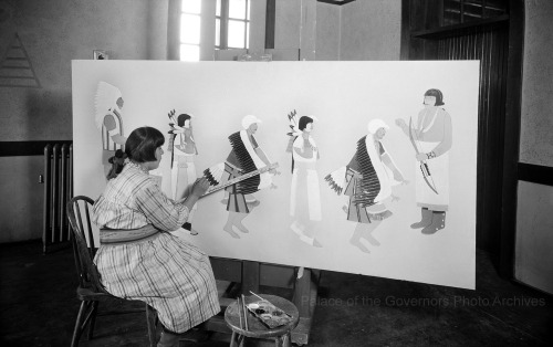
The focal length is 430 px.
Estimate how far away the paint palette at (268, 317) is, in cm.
161.8
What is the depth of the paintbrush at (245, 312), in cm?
157.5
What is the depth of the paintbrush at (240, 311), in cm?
162.2
